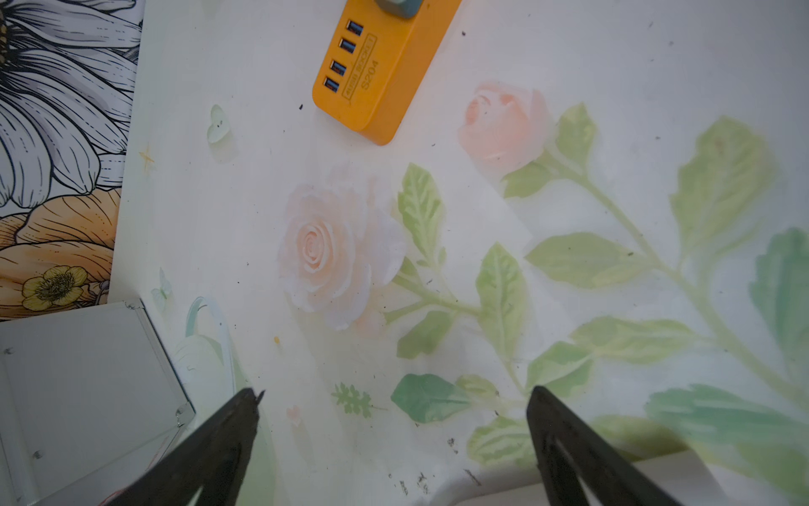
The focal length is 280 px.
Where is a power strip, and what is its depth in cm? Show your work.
Location: (383, 48)
Endpoints: (335, 30), (424, 74)
Span in the image = √((424 − 335)² + (74 − 30)²) = 99 px
Real span ≈ 5.8 cm
Distance = focal length × real span ÷ span in the image = 280 × 5.8 ÷ 99 = 16.4 cm
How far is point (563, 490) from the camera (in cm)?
8.0
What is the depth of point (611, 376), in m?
0.14
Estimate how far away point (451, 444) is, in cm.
18.0
